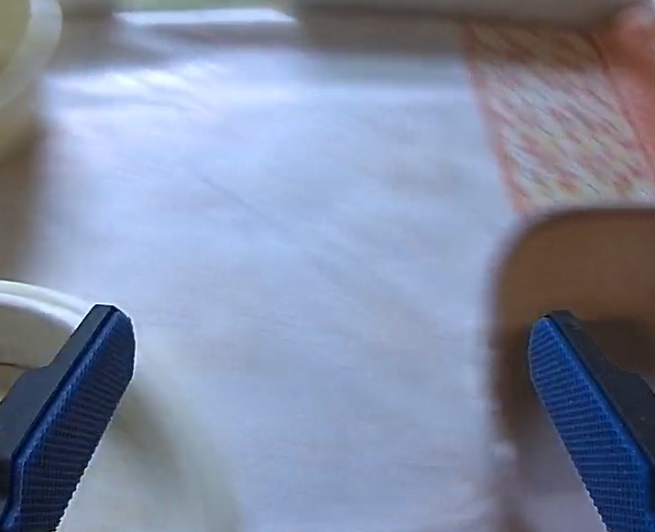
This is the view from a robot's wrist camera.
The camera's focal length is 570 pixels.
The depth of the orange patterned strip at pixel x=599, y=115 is 0.32 metres.
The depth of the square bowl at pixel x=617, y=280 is 0.24 metres.
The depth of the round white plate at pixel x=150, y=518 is 0.19 metres.
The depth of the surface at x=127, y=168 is 0.27 metres.
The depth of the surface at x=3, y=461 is 0.07 metres.
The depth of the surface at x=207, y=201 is 0.27 metres.
